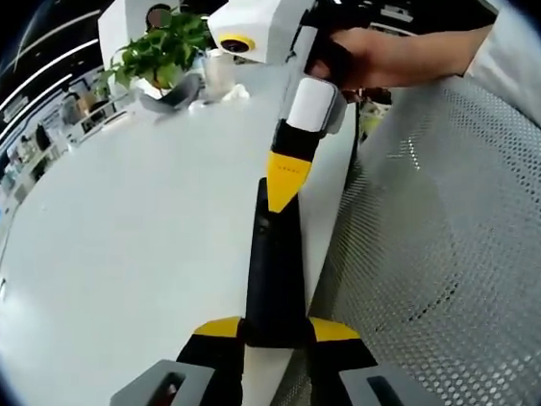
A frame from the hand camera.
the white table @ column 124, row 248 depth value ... 17.1 centimetres
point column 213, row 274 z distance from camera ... 14.8 centimetres
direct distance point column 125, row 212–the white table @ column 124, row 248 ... 6.1 centimetres
